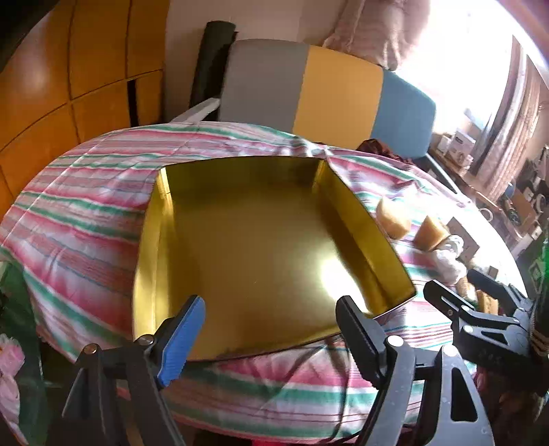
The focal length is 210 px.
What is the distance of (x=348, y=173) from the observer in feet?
1.476

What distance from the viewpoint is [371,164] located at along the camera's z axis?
46.0 centimetres

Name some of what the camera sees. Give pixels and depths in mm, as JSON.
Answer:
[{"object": "gold tin", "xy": [261, 240], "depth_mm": 276}]

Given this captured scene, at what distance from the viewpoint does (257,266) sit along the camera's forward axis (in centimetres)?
24.9

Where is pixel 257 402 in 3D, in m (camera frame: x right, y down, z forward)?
(-0.011, 0.146, 0.149)

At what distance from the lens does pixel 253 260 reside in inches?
10.01

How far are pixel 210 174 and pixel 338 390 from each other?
0.338 meters

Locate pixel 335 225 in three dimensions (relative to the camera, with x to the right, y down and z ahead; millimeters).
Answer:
(102, -22, 315)

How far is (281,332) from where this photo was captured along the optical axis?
19.9 cm

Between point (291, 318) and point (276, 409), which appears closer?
point (276, 409)

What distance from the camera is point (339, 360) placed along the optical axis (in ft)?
0.586

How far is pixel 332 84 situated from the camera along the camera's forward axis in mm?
752

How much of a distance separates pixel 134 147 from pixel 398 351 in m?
0.600

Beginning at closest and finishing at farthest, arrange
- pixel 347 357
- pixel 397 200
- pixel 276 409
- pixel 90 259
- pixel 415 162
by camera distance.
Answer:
pixel 276 409, pixel 347 357, pixel 90 259, pixel 397 200, pixel 415 162

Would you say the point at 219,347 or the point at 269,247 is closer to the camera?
the point at 219,347

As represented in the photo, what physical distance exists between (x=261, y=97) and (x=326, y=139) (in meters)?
0.369

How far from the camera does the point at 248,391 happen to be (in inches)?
6.09

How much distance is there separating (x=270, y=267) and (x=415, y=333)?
207 millimetres
